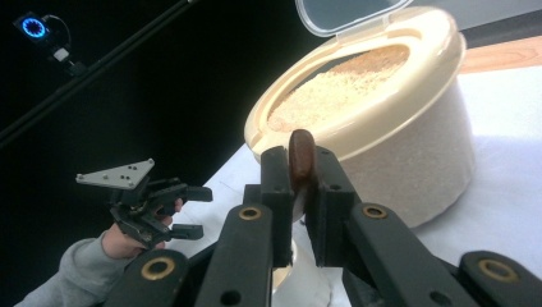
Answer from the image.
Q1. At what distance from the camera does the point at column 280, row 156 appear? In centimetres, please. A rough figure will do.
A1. 10 centimetres.

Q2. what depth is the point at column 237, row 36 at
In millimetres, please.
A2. 1275 millimetres.

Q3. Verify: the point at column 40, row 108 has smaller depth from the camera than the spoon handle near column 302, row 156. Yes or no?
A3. No.

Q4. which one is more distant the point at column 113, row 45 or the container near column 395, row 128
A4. The point at column 113, row 45.

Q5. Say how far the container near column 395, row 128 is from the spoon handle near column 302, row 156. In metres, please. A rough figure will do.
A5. 0.11 metres.

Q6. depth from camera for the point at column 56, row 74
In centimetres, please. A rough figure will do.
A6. 95 centimetres.

